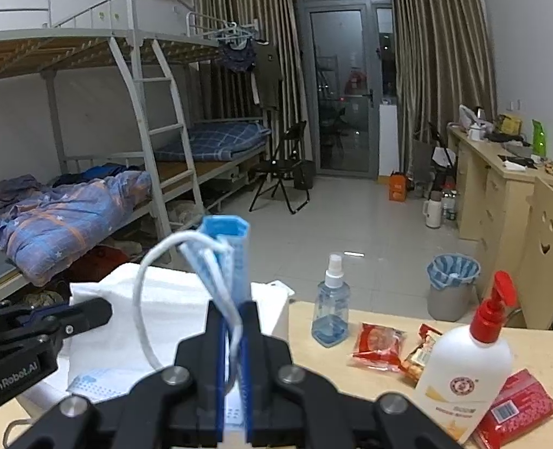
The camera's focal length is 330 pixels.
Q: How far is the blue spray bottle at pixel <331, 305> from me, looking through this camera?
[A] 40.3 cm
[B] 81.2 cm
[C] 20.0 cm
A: A
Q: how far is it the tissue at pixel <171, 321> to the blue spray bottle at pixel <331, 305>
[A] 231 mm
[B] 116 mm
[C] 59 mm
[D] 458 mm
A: A
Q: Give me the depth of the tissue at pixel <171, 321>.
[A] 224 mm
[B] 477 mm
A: A
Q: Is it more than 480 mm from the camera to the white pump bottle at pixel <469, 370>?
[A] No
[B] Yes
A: A
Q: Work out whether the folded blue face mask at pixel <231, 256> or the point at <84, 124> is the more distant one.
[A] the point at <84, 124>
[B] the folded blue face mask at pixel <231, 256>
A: A
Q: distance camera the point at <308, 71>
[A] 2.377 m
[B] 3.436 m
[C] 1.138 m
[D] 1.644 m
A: B
